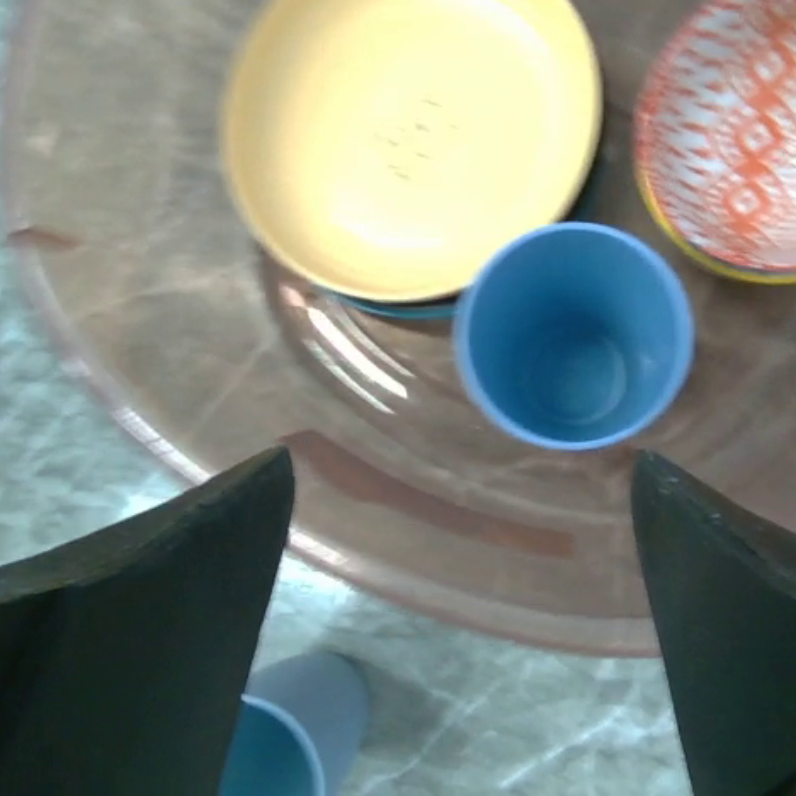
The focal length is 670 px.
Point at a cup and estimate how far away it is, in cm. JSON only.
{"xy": [574, 324], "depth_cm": 37.4}
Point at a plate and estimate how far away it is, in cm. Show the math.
Pixel: (414, 119)
Opposite edges: (221, 141), (596, 141)
Size in pixels = 596 - 221 = 375 px
True size ≈ 19.7 cm
Depth = focal length * true size / size in pixels = 670 * 19.7 / 375 = 35.2 cm
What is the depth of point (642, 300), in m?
0.287
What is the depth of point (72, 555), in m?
0.088
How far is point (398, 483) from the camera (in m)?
0.391
